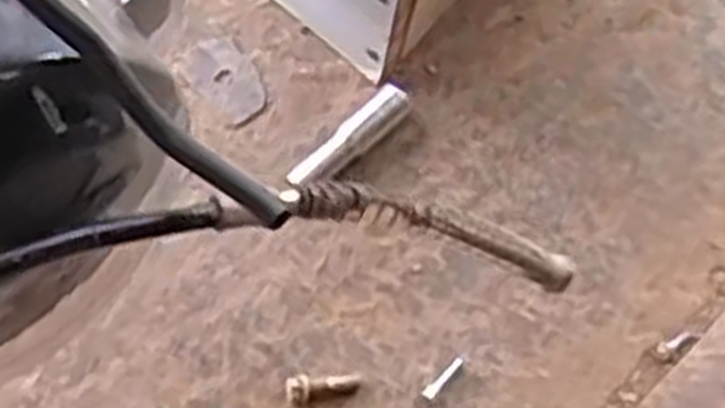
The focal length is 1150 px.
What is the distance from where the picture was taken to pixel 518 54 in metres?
0.668

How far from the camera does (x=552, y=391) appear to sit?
59.7 cm

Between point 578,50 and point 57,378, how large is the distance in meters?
0.343

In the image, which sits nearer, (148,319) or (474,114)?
(148,319)

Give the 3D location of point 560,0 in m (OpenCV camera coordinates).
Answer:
(0.115, -0.118, 0.675)

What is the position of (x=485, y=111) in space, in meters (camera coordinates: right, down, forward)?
(0.069, -0.052, 0.655)

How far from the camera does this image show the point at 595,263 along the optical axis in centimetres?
62.7

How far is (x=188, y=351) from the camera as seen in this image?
23.21 inches

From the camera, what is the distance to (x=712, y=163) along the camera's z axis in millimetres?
655

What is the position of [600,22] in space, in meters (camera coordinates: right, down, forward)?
(0.139, -0.106, 0.676)

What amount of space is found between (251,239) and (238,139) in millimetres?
58

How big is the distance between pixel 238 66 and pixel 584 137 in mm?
200

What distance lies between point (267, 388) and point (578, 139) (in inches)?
8.92

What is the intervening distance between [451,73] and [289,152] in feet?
0.344

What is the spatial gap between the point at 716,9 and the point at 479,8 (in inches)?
5.57

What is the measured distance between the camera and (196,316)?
59.8cm

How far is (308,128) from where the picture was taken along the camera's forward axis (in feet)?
2.102

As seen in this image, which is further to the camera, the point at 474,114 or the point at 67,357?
the point at 474,114

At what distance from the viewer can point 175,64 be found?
649mm

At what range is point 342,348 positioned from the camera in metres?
0.597
